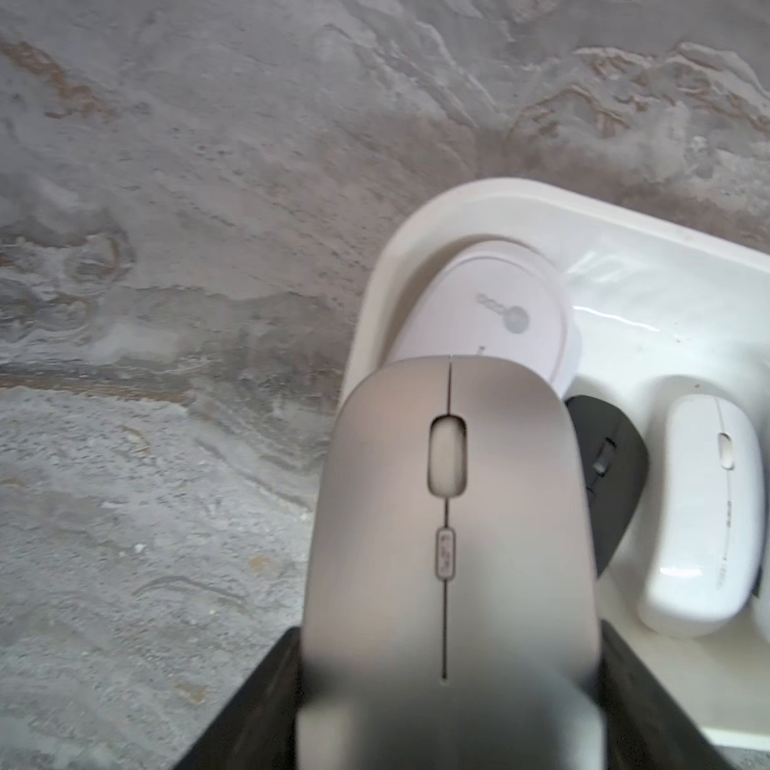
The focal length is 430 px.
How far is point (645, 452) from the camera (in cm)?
20.1
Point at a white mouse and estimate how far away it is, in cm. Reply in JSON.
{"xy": [708, 474], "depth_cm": 19.3}
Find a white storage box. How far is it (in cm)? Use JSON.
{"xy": [695, 311], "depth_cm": 19.4}
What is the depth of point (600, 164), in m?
0.210
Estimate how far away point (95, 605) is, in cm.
18.7
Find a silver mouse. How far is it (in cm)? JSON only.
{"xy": [451, 629], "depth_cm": 7.7}
